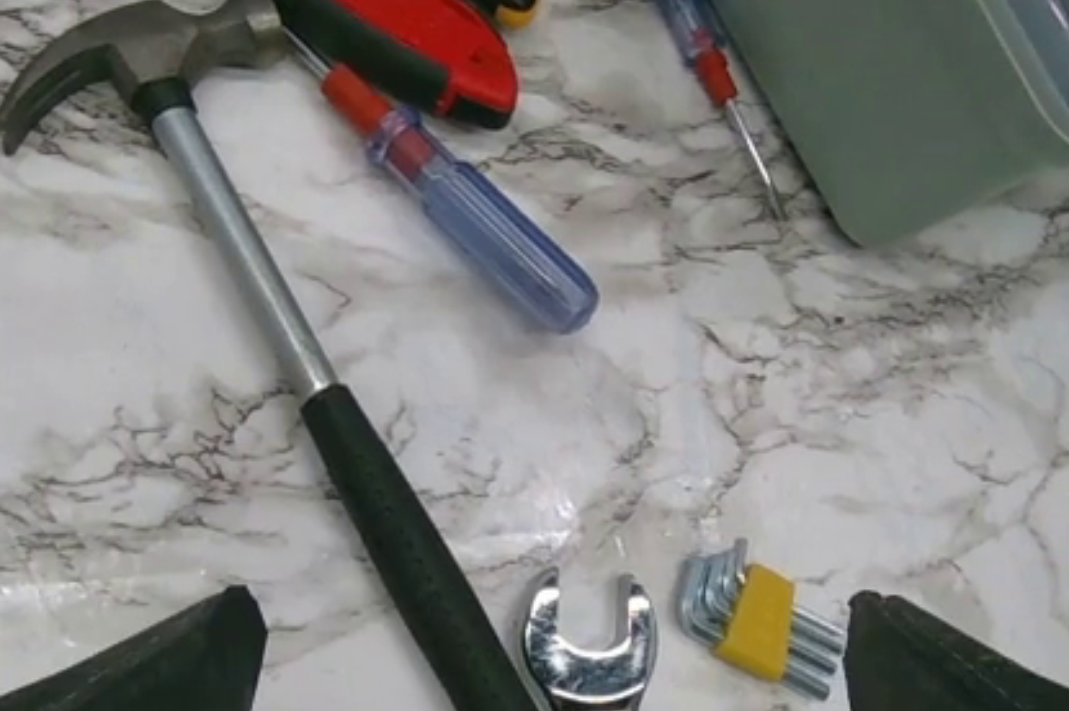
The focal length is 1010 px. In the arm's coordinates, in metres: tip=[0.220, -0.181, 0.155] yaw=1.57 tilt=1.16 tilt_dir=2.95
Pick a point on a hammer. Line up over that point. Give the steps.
Hammer: at (413, 586)
Spot straight below the gripper: (368, 676)
Gap right in the picture ≈ 0.008 m
Gap up in the picture ≈ 0.023 m
Picture right, in the arm's axes = (cos(yaw), sin(yaw)) = (cos(1.57), sin(1.57)) = (0.001, 1.000)
Picture up, in the arm's axes = (-sin(yaw), cos(yaw)) = (-1.000, 0.001)
Move = gap right × picture right + gap up × picture up = 0.008 × (0.001, 1.000) + 0.023 × (-1.000, 0.001) = (-0.023, 0.008) m
New position = tip + move = (0.220, -0.181) + (-0.023, 0.008) = (0.197, -0.173) m
Distance to move = √((-0.023)² + 0.008²) = 0.024 m
Already lined up (within 0.02 m)? 0.024 ≥ 0.02, so no
